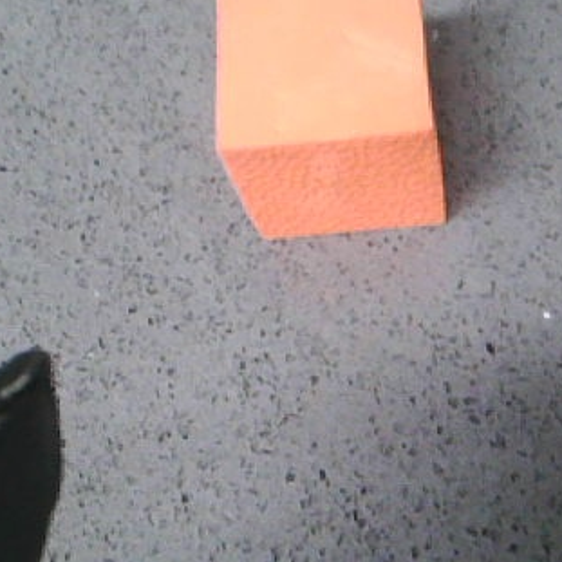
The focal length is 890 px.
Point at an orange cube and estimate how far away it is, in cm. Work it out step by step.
Location: (327, 134)
Opposite edges: (218, 107), (428, 84)
Size in the image = √((428 - 218)² + (107 - 84)²) = 211 px
True size ≈ 5.7 cm
Depth = focal length × true size / size in the image = 890 × 5.7 / 211 = 24.0 cm
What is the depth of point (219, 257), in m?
0.29
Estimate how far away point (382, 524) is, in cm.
24.0
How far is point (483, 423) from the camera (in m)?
0.25
